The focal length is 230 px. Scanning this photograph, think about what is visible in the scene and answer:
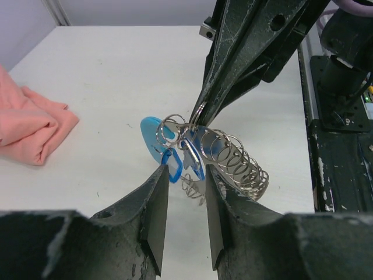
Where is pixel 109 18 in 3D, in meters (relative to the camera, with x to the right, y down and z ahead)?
(-0.256, -0.384, 0.718)

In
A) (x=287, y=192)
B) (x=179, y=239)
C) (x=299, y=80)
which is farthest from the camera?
(x=299, y=80)

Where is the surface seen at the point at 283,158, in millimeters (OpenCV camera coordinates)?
(142, 28, 346)

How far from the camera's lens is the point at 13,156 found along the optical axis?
1.255ft

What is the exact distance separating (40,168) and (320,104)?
48.9cm

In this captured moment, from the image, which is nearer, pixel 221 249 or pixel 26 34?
pixel 221 249

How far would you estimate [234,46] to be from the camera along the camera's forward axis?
14.0cm

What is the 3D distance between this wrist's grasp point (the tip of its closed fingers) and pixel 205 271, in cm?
18.0

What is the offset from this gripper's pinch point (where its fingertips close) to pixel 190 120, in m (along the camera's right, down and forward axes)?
(0.002, -0.032, 0.007)

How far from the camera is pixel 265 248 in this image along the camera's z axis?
0.043 m

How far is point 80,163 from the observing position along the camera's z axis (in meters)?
0.378

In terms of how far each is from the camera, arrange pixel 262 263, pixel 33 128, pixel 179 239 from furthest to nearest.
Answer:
pixel 33 128 > pixel 179 239 > pixel 262 263

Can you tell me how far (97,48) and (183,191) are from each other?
47.5cm

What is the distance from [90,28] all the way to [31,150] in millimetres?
460

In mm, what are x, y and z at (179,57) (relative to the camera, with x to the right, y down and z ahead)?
(-26, -192, 532)

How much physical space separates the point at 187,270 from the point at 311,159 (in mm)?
237

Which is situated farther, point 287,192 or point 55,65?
point 55,65

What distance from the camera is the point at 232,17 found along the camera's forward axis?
0.450 feet

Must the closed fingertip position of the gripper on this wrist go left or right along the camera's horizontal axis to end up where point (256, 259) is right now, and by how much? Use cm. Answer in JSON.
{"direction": "right", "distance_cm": 1.7}

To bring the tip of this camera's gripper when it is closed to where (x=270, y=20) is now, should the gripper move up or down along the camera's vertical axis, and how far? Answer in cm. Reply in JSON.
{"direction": "up", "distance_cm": 8.9}

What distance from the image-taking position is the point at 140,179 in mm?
349

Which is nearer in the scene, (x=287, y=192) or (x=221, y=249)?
(x=221, y=249)

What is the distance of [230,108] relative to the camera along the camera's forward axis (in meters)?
0.418

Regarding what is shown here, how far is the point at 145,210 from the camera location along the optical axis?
7.8cm

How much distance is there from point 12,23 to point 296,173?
768 millimetres

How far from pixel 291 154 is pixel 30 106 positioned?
48.3 cm

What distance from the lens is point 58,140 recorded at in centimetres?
39.9
